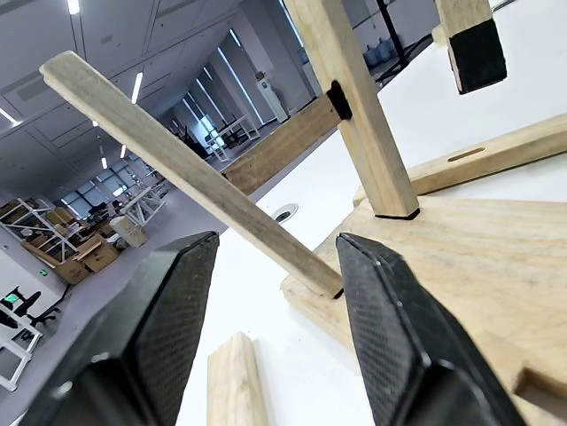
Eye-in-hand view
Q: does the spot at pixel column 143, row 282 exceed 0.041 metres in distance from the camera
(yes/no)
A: Yes
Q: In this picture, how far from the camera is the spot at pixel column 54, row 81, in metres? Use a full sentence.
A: The depth of the spot at pixel column 54, row 81 is 0.130 metres.
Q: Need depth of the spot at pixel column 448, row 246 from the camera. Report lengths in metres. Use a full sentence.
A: Measured from the camera, the spot at pixel column 448, row 246 is 0.175 metres away.
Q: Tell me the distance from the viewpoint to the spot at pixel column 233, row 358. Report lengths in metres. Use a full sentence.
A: The estimated depth of the spot at pixel column 233, row 358 from the camera is 0.209 metres.
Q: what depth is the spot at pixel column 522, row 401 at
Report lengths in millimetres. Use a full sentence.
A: The depth of the spot at pixel column 522, row 401 is 99 millimetres.
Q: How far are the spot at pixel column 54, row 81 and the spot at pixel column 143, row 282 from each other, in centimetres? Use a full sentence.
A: The distance separating the spot at pixel column 54, row 81 and the spot at pixel column 143, row 282 is roughly 13.3 centimetres.
